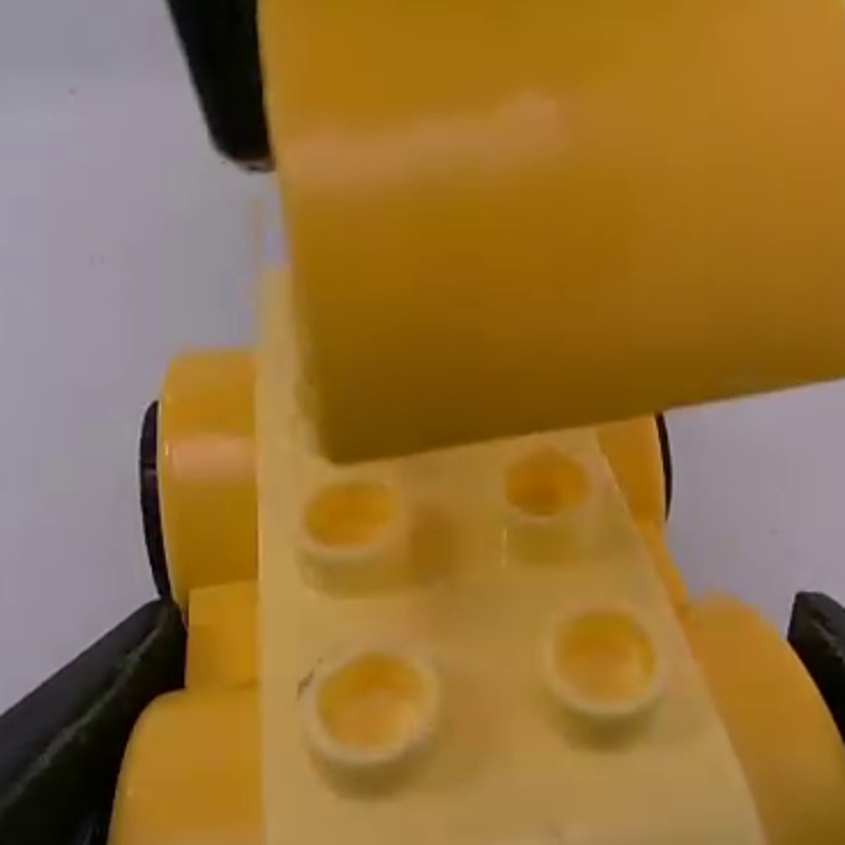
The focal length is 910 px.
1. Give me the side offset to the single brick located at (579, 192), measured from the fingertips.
right 0.4 centimetres
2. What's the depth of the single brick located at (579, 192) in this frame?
4.8 centimetres
